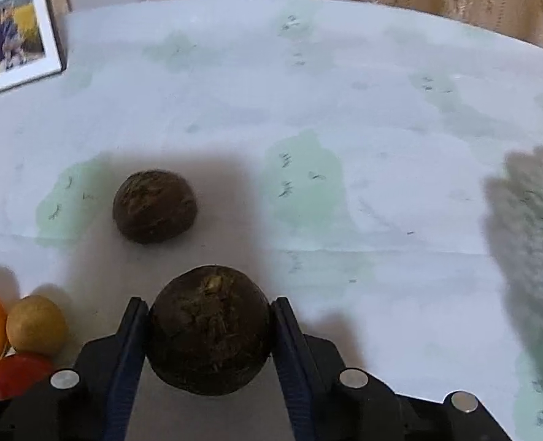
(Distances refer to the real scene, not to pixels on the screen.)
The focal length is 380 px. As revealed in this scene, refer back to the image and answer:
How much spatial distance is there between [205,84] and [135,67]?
0.08 meters

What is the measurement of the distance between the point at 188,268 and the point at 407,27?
0.34m

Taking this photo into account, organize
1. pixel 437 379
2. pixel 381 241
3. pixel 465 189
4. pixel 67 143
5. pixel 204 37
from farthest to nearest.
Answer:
pixel 204 37 > pixel 67 143 > pixel 465 189 > pixel 381 241 > pixel 437 379

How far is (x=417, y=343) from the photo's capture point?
0.456 ft

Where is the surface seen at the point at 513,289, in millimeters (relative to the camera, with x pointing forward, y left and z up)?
(155, -120, -33)

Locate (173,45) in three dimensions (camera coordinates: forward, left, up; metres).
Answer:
(0.309, 0.085, 0.160)

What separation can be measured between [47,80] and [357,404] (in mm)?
345

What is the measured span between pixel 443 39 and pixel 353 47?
0.12m

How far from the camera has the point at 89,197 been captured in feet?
0.61

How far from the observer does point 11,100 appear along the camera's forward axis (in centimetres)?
26.4

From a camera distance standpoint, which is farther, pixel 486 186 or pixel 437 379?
pixel 486 186

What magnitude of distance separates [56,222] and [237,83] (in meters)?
0.16

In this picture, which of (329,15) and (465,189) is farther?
(329,15)

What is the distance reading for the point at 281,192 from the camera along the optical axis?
0.628 feet

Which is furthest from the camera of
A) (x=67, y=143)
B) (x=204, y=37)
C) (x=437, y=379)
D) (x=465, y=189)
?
(x=204, y=37)

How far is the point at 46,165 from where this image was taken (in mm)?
204

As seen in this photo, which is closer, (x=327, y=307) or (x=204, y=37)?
(x=327, y=307)

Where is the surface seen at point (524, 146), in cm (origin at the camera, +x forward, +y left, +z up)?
(22.9, -19.0, 5.2)

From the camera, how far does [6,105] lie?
0.26m

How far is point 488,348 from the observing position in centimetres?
13.6

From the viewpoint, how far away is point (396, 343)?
0.456 ft

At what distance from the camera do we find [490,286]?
15.6 centimetres

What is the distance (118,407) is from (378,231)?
13.9 centimetres
